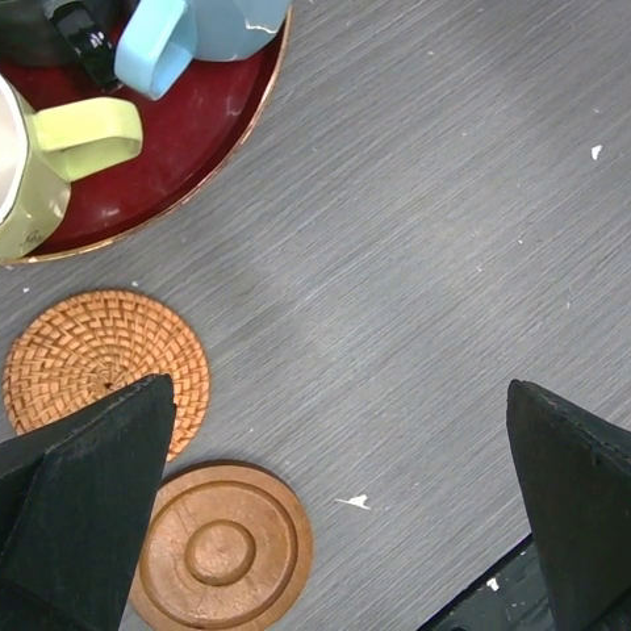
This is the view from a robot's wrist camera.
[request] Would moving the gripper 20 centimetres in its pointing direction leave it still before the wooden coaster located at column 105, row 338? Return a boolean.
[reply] False
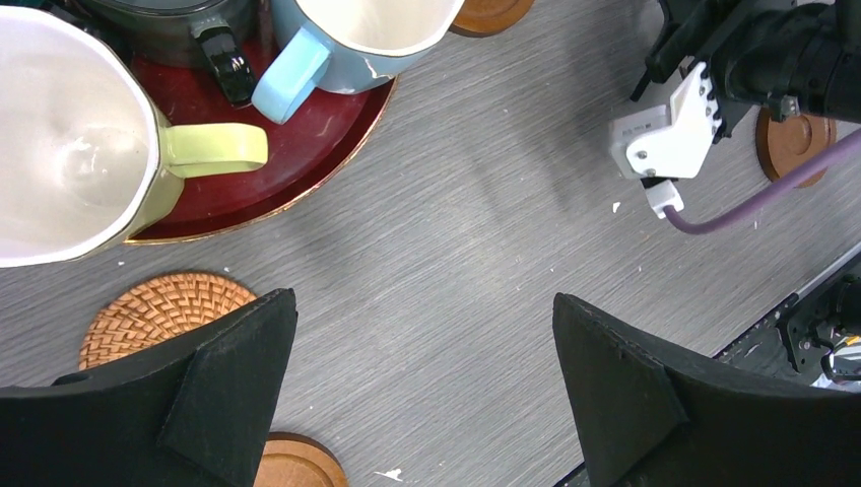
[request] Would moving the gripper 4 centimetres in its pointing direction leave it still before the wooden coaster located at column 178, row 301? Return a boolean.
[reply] True
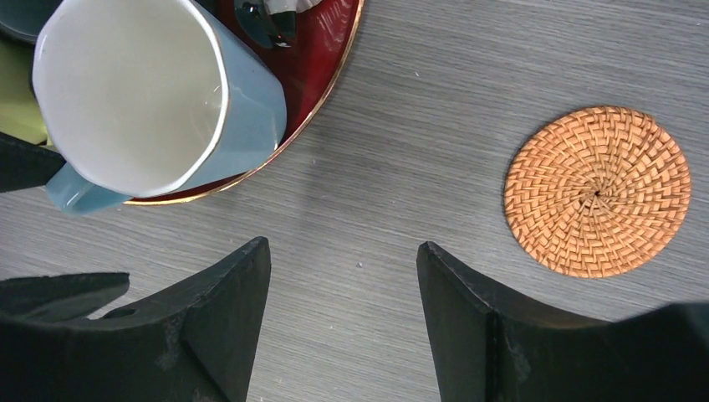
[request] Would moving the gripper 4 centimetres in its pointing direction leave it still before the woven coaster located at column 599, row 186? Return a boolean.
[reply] True
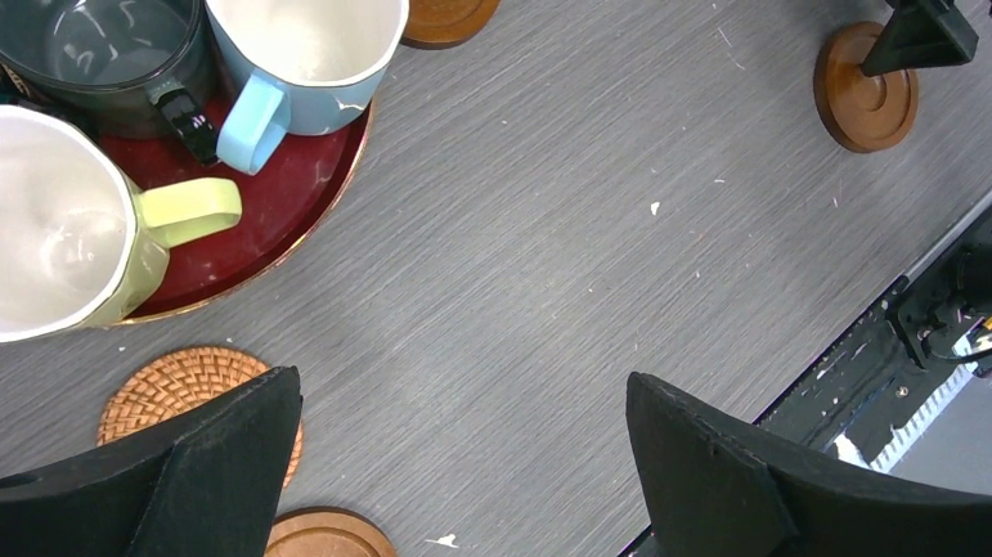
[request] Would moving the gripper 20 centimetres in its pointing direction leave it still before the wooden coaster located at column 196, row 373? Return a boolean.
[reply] False
